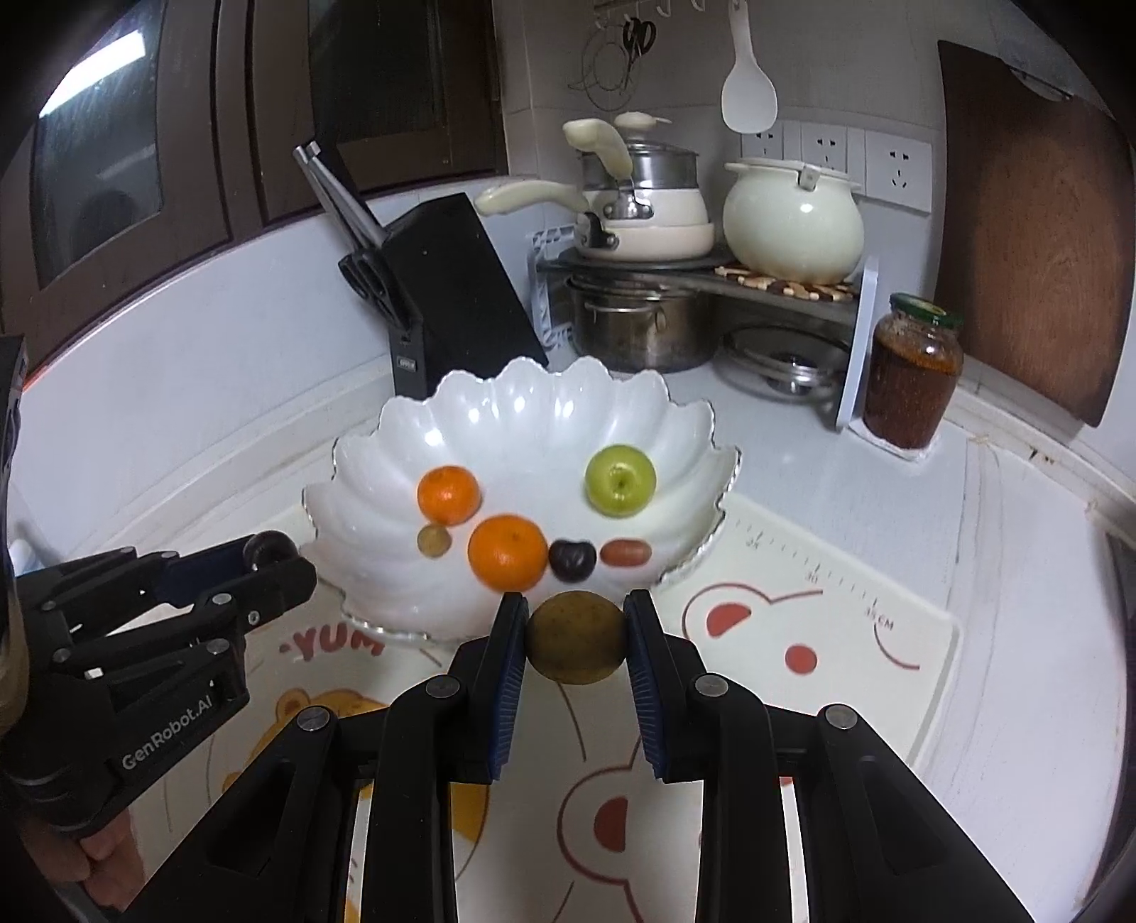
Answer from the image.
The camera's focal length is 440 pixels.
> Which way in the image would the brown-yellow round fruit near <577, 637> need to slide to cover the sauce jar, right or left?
right
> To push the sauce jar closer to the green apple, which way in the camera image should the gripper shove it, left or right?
left
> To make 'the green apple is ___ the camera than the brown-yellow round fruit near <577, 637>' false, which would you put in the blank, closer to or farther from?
closer to
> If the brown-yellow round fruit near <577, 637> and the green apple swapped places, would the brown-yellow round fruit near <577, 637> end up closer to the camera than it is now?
no
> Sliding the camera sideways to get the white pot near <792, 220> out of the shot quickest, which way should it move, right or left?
left
